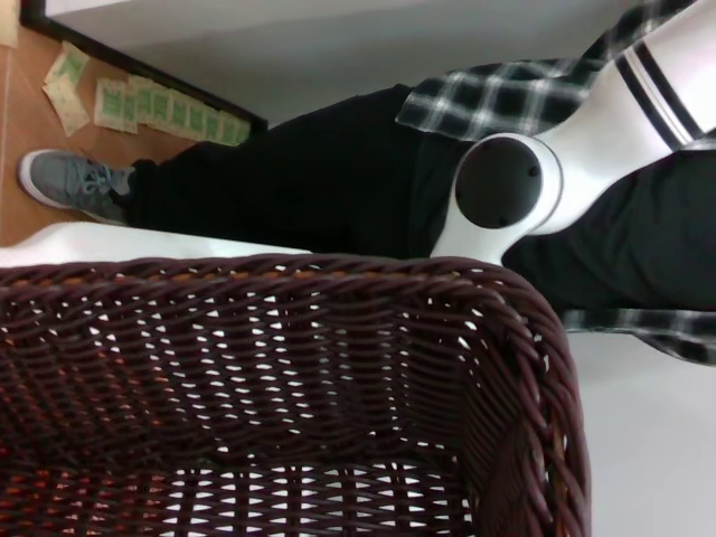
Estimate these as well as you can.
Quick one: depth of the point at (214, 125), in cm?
176.7 cm
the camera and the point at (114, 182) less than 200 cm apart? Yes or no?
yes
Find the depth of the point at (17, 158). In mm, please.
1268 mm
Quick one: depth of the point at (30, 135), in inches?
51.0 in
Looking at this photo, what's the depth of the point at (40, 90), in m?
1.310 m
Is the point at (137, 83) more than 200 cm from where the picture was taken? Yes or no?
no
